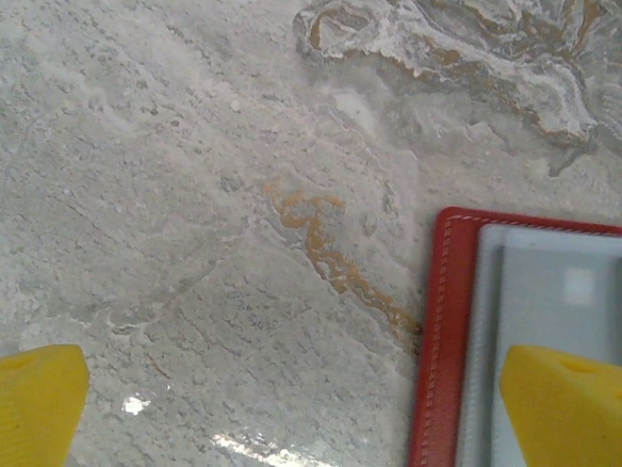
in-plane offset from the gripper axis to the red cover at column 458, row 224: 54 millimetres to the right; 9 millimetres up
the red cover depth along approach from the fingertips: 53 millimetres
